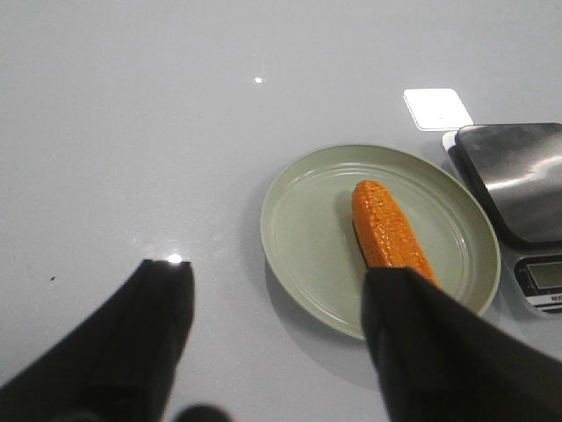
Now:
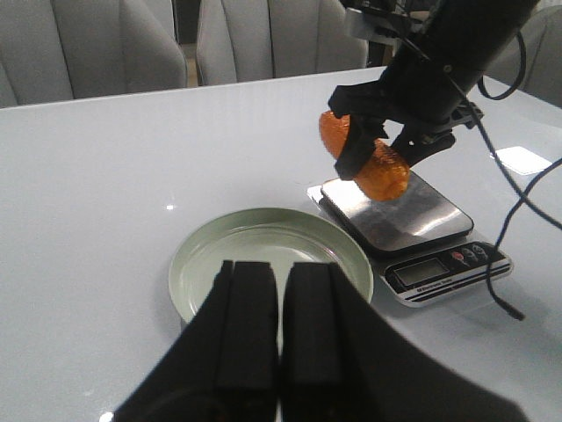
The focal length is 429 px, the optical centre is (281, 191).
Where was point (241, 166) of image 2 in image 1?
[360, 80]
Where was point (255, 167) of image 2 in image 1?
[375, 84]
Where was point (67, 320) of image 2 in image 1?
[153, 229]
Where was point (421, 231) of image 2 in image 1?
out of view
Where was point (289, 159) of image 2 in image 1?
[418, 81]
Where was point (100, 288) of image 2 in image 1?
[189, 200]
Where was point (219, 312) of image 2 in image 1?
on the gripper
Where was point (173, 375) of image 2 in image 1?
on the gripper
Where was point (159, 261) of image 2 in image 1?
[253, 183]
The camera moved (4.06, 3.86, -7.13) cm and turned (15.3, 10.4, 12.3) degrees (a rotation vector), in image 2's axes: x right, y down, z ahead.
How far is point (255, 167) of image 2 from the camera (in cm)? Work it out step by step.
Same point in image 1: (375, 84)
Lens distortion: small
Corrected for the turn = (375, 84) rotated by (-15.3, -10.4, -12.3) degrees = (283, 193)
Shift in x = 283 - 255 = 28 px
Pixels from centre = 283 - 281 = 2 px
Depth = (focal length * move right - pixels from centre * move ahead) / shift = (429 * 4.06 - 2 * (-7.13)) / 28 = (1741.74 - (-14.26)) / 28 = 1756 / 28 = 62.7 cm
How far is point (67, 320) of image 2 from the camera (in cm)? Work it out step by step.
Same point in image 1: (153, 229)
Lens distortion: small
Corrected for the turn = (153, 229) rotated by (-15.3, -10.4, -12.3) degrees = (76, 398)
Shift in y = 398 - 320 = 78 px
Pixels from centre = 398 - 191 = 207 px
Depth = (focal length * move down - pixels from centre * move ahead) / shift = (429 * 3.86 - 207 * (-7.13)) / 78 = (1655.94 - (-1475.91)) / 78 = 3131.85 / 78 = 40.2 cm
